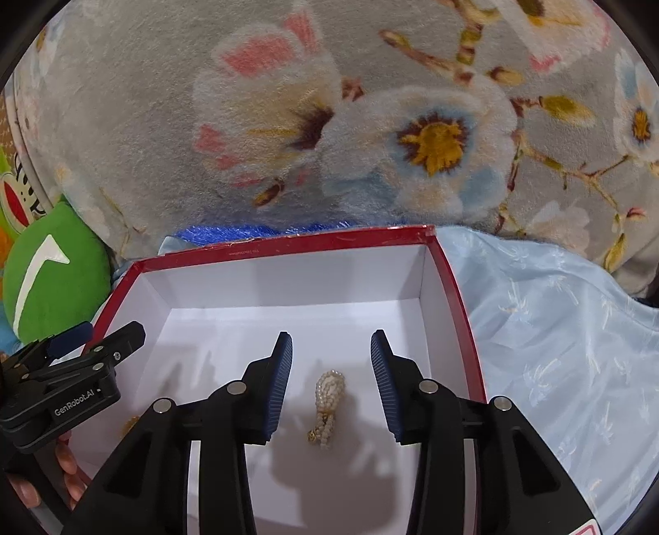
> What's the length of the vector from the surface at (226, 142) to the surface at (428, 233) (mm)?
The actual distance between the surface at (226, 142) and the surface at (428, 233) is close to 224 mm.
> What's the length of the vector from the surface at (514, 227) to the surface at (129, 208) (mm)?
The actual distance between the surface at (514, 227) and the surface at (129, 208) is close to 567 mm.
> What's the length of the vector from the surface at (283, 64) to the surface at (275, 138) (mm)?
The actual distance between the surface at (283, 64) and the surface at (275, 138) is close to 81 mm.
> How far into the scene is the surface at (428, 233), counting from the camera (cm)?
From the lens, the surface at (428, 233) is about 19.1 cm away.
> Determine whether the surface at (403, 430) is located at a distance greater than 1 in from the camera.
Yes
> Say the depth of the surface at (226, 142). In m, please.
The camera sees the surface at (226, 142) at a depth of 0.233 m.
